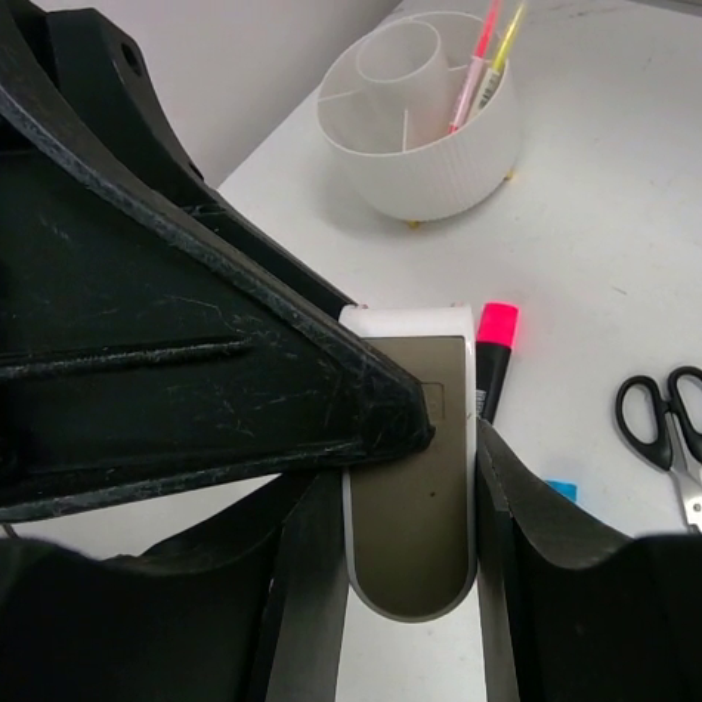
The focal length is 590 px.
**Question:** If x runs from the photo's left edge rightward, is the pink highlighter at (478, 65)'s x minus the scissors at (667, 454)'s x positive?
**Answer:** no

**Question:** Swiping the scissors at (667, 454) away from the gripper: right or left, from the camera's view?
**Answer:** right

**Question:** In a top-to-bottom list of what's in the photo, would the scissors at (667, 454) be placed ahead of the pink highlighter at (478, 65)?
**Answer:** no

